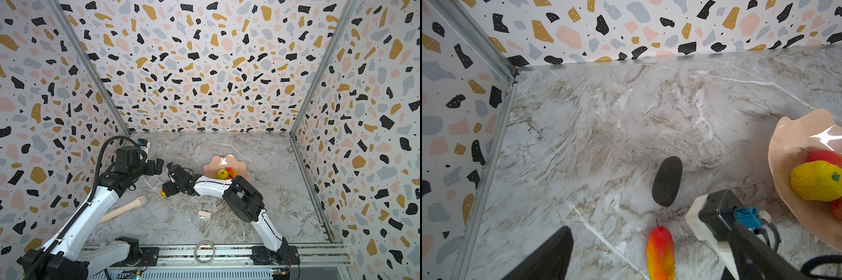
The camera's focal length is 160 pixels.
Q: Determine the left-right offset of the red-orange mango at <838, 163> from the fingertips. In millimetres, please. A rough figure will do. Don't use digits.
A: Three hundred fifty-three millimetres right
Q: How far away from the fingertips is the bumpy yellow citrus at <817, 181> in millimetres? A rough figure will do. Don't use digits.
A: Three hundred forty-six millimetres
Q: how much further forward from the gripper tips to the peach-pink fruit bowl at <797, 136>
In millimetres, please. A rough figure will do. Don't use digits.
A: Two hundred forty-nine millimetres
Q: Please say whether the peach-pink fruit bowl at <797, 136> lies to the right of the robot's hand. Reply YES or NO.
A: YES
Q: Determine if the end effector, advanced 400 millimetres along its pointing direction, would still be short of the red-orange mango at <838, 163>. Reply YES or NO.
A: NO
